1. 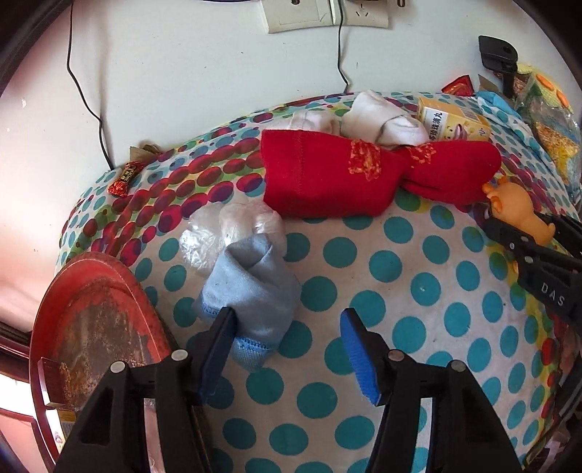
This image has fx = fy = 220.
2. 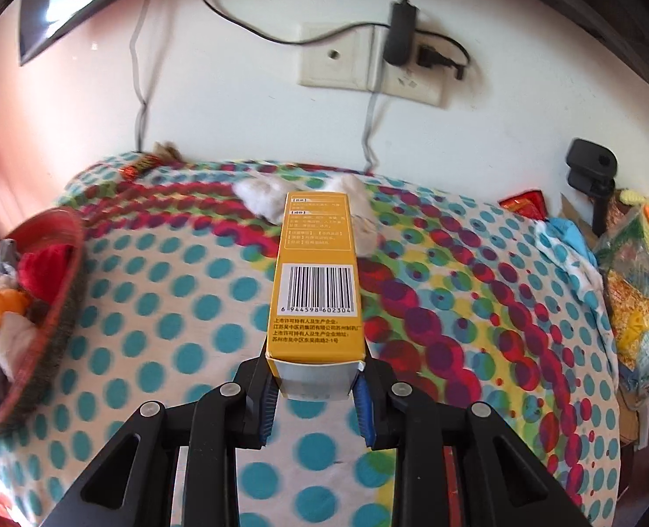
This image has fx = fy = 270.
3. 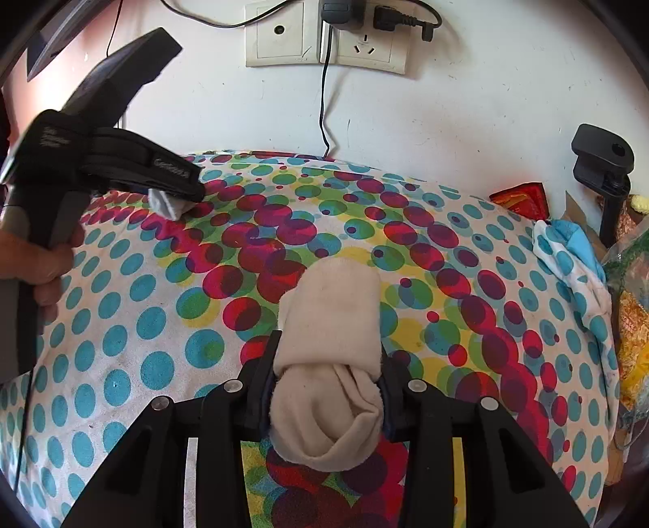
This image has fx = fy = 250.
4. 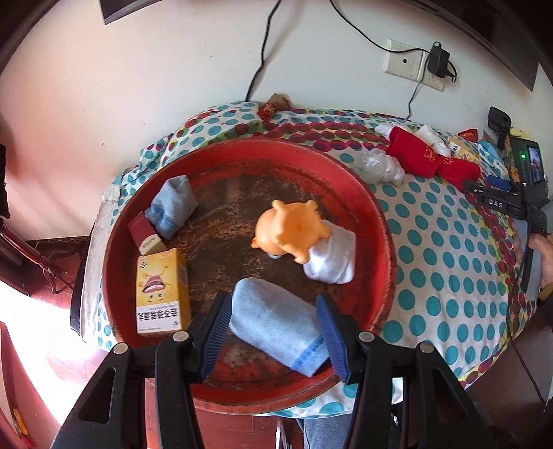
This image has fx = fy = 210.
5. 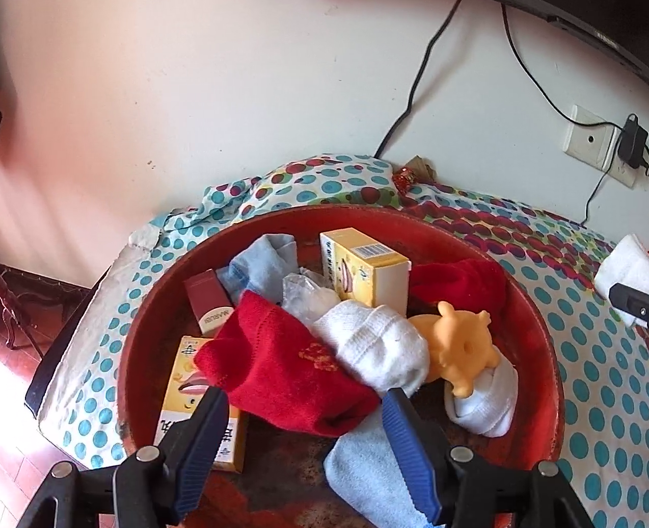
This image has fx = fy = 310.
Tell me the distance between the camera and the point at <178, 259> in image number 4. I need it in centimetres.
The depth is 20.4 cm.
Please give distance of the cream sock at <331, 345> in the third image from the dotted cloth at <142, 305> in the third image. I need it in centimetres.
About 14.1 cm, straight-line.
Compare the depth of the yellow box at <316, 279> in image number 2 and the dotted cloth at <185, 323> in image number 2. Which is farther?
The dotted cloth sits farther back.
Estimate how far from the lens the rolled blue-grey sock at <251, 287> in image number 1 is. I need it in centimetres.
About 11.3 cm from the camera.
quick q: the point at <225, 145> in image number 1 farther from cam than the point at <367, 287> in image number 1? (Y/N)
Y
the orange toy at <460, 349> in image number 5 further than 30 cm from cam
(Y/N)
N
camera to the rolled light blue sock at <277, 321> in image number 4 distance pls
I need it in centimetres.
Roughly 15.8 cm from the viewpoint.
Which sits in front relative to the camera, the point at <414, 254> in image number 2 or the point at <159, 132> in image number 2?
The point at <414, 254> in image number 2, by the look of it.
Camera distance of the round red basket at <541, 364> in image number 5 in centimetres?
The depth is 19.1 cm.
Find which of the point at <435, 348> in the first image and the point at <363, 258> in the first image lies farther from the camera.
The point at <363, 258> in the first image is further away.
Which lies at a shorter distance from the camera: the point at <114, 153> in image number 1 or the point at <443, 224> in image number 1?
Closer: the point at <443, 224> in image number 1
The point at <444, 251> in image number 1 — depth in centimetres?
Approximately 13.9 cm.
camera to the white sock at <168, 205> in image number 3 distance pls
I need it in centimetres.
17.0 cm or so.
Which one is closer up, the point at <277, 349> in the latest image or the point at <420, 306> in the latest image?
The closer one is the point at <277, 349> in the latest image.
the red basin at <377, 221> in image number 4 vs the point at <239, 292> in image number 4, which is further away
My answer is the red basin at <377, 221> in image number 4.
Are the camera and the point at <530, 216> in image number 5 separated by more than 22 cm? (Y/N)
Y
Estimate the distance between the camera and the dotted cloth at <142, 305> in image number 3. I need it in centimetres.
13.9 cm or so.
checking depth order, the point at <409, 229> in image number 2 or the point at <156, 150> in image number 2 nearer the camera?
That's the point at <409, 229> in image number 2.
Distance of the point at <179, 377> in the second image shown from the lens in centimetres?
Looks like 15.2 cm.
